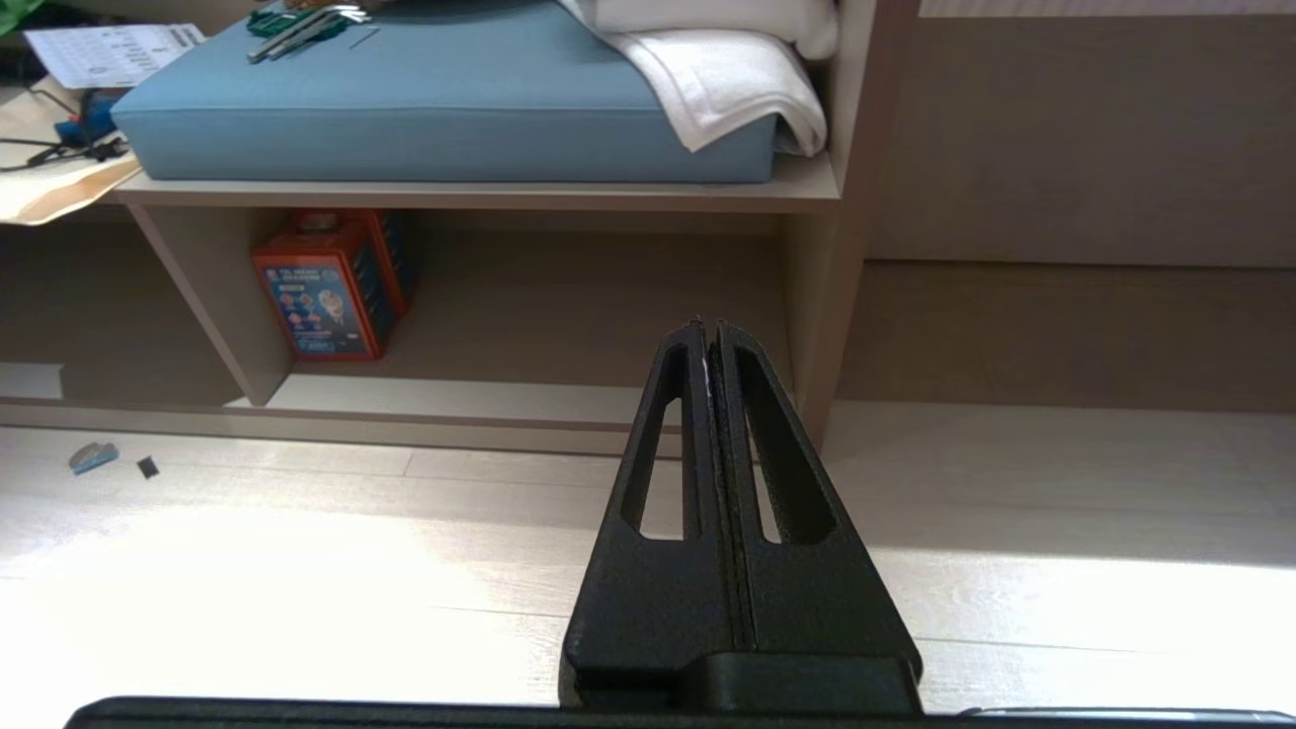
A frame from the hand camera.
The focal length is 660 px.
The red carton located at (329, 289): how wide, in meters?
0.156 m
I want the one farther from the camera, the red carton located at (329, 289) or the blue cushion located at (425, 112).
the red carton
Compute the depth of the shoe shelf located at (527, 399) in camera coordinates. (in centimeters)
96.3 cm
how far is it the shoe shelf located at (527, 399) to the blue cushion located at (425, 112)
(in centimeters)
42.4 cm
